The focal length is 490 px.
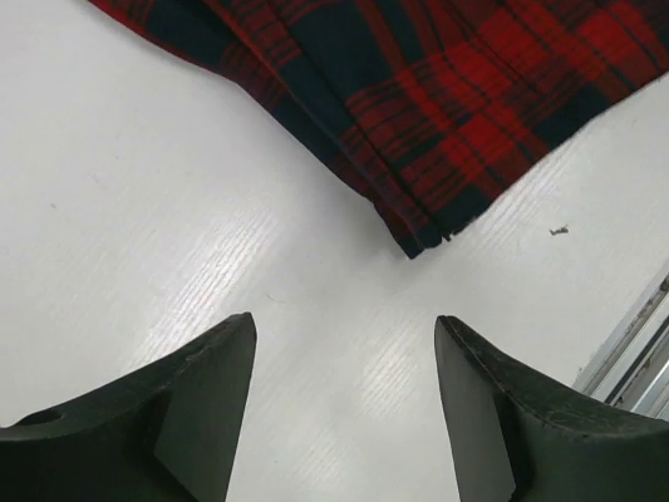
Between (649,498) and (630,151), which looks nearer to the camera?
(649,498)

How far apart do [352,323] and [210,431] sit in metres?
0.188

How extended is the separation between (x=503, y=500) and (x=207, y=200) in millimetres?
243

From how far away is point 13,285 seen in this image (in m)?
0.285

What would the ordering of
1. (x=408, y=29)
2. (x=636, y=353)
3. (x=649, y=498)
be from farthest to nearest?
(x=636, y=353) → (x=408, y=29) → (x=649, y=498)

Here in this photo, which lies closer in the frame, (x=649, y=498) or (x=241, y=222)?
(x=649, y=498)

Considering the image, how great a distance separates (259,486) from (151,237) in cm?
16.2

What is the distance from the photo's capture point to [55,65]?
0.926 ft

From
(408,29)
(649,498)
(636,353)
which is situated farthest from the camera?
(636,353)

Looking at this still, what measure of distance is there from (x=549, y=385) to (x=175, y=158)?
0.251 metres

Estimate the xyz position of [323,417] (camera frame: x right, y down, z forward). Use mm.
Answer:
(-7, 102, 297)

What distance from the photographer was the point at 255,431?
29.5 cm

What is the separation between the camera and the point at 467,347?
0.367ft

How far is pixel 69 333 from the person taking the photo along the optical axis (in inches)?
11.33

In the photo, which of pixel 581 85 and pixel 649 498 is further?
pixel 581 85

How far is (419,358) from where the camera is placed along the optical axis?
298 mm

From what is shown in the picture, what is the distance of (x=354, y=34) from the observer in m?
0.253

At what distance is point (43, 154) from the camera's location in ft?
0.931

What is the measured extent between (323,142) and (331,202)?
0.038m

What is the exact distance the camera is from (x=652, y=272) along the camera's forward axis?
30.4 cm

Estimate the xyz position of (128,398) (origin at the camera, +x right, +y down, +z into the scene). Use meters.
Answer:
(-0.036, 0.026, 0.086)

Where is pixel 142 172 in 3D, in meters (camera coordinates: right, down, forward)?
(-0.109, -0.044, 0.287)

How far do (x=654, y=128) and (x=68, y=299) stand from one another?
1.214ft
